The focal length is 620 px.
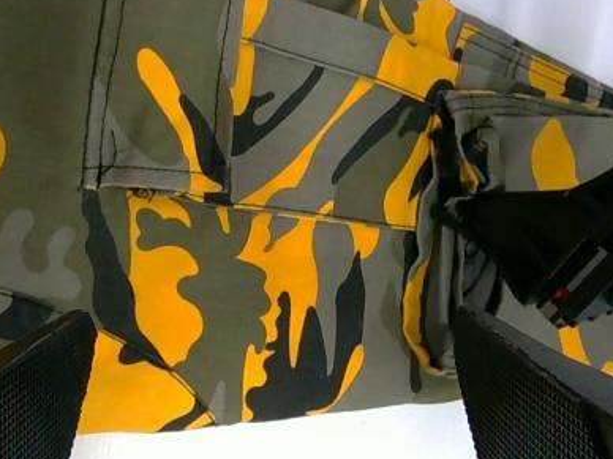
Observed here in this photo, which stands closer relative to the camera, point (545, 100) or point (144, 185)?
point (144, 185)

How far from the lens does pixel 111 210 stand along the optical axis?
0.828ft

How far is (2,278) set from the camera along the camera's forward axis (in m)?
0.220

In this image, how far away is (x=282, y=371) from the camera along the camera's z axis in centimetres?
30.6

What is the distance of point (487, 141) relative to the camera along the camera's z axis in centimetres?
36.7

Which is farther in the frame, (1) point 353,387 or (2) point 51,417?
(1) point 353,387

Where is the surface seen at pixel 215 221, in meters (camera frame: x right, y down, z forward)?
(-0.042, -0.004, 0.286)

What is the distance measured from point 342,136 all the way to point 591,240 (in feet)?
0.428

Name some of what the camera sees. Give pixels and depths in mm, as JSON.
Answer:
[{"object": "cloth", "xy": [201, 179], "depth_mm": 263}]

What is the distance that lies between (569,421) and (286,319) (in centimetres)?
22.3

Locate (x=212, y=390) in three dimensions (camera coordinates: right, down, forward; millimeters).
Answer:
(-43, 74, 281)

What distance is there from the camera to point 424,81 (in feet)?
1.131

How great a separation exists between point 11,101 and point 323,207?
15.9 centimetres

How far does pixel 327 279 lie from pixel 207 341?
3.06 inches

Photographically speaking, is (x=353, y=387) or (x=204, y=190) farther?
(x=353, y=387)

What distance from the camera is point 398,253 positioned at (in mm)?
362

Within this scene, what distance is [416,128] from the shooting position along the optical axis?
34.8 centimetres

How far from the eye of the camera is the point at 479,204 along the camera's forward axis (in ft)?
1.159
